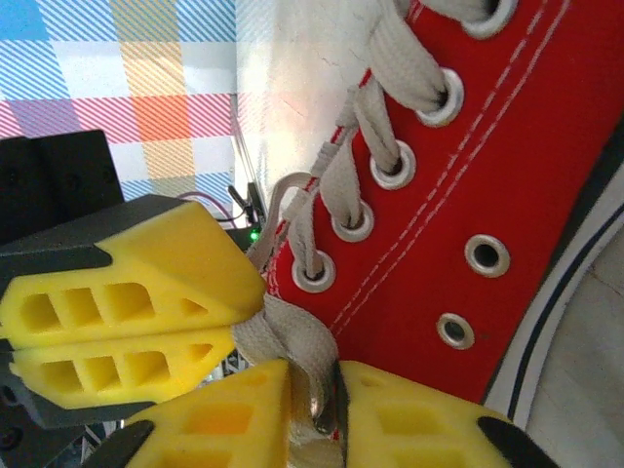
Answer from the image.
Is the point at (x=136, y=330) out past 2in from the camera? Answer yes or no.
yes
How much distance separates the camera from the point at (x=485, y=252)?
0.070m
